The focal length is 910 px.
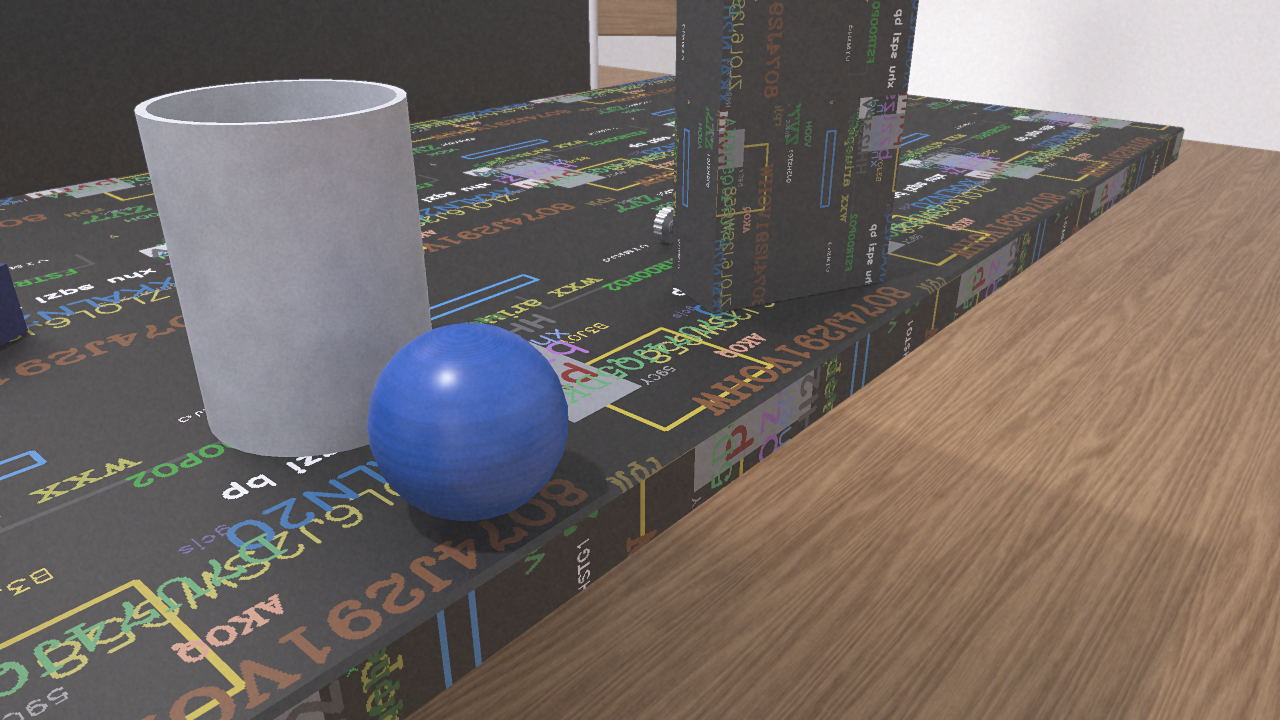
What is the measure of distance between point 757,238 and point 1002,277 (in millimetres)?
189

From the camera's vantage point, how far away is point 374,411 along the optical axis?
0.246 metres

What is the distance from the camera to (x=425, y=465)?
0.777ft

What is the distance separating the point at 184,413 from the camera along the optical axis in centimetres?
32.5

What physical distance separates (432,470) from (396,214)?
0.095m

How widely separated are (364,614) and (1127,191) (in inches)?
25.81

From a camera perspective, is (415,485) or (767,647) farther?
(767,647)

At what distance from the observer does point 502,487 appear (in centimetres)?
24.3

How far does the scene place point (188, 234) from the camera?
0.888 feet

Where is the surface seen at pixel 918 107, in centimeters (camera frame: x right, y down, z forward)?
(26.3, -23.8, 85.8)

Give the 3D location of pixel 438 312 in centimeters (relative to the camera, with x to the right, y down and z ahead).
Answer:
(-9.1, -2.1, 40.9)

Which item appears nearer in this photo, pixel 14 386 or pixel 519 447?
pixel 519 447

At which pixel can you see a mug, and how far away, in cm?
(290, 251), 26.9 cm

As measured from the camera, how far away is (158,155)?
26.4 centimetres

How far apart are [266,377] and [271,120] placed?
9.9 centimetres

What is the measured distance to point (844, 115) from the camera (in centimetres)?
39.4

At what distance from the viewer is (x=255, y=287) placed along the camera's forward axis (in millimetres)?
273

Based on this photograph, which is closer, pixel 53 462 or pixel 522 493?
pixel 522 493
